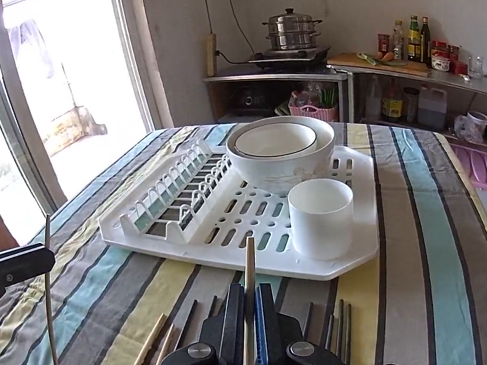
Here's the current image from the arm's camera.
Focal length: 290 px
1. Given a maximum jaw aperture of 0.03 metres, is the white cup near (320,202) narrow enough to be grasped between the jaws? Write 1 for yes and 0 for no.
0
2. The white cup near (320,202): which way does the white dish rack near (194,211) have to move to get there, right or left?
right
